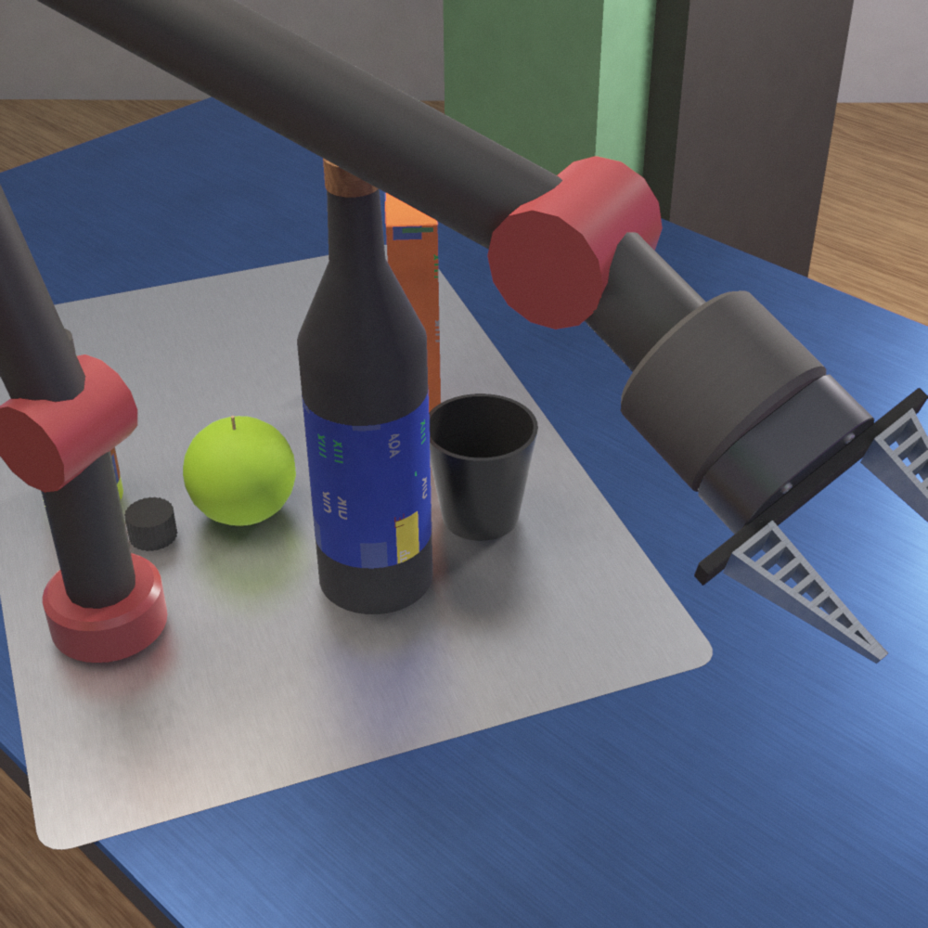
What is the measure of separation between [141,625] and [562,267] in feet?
1.32

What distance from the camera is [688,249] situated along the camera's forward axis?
1.28m

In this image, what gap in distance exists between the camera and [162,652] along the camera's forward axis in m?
0.87

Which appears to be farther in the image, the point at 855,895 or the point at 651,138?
the point at 651,138

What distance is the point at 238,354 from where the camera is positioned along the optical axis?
3.732 ft

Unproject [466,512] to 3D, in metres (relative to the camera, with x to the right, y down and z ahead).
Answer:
(0.002, 0.033, 0.931)

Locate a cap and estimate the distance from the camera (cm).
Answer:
(150,523), 93.3 cm

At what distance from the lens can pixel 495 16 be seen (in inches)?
76.15

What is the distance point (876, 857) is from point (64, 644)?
0.49 metres

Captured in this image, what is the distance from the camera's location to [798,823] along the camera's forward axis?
75.9 centimetres

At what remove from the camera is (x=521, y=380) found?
110.6 centimetres

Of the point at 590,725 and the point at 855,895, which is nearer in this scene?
the point at 855,895

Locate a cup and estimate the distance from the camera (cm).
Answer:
(484, 483), 90.8 cm

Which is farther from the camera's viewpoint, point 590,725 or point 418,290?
point 418,290

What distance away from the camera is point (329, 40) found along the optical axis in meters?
3.19

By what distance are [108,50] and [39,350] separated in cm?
269.0

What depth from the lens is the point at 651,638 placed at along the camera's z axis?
0.87 m

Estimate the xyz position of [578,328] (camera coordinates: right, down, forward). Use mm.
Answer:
(97, -115, 1168)

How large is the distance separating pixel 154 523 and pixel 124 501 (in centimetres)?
6.3
